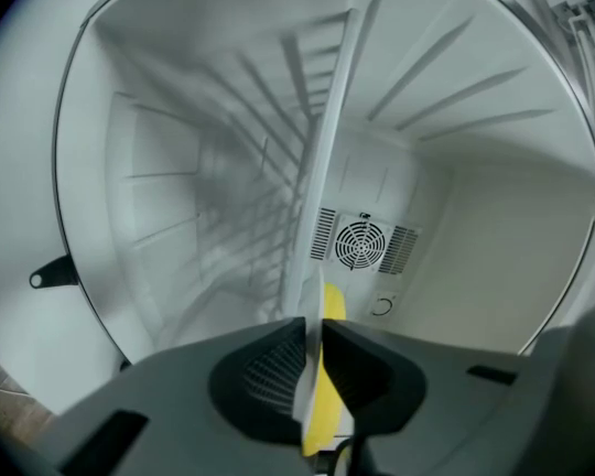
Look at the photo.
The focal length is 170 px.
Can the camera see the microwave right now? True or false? false
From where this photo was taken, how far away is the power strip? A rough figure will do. not in view
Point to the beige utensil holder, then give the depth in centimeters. not in the image
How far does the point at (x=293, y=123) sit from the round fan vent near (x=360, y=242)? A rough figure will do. 20 cm
